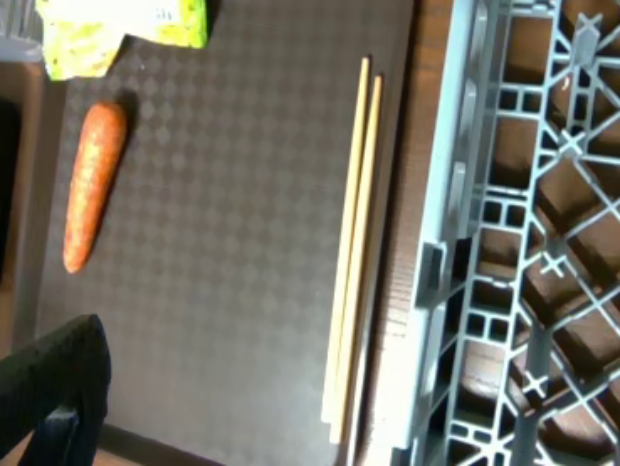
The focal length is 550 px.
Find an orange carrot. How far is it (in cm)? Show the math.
Position in the image: (103, 138)
Endpoints: (72, 273), (110, 102)
Size in pixels = sqrt((110 - 72)^2 + (273 - 102)^2) = 175 px
True size ≈ 13.7 cm
Distance = focal length * true size / size in pixels = 550 * 13.7 / 175 = 43.1 cm
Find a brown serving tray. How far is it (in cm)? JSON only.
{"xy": [207, 280], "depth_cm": 39.3}
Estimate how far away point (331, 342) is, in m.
0.356
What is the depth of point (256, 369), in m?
0.378
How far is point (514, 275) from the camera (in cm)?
32.3
